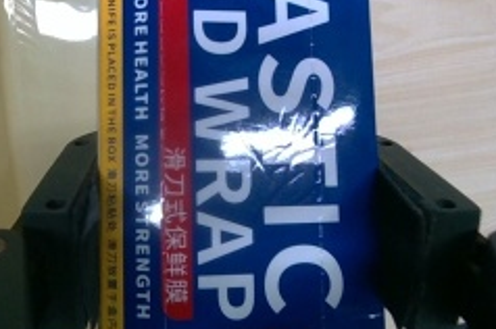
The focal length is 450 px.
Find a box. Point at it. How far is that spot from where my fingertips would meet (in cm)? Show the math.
Where the fingertips would meet: at (222, 165), depth: about 11.4 cm
Box: at (240, 302), depth: about 8.2 cm
Forward = object depth - fingertip depth = 8.2 - 11.4 = -3.2 cm
Right of the fingertips: about 0.1 cm
Down from the fingertips: about 2.3 cm
Straight-line distance = sqrt(forward^2 + right^2 + down^2) = sqrt((-3.2)^2 + 0.1^2 + 2.3^2) = 3.9 cm
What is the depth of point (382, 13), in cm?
32.7
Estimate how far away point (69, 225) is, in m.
0.07
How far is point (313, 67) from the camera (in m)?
0.09
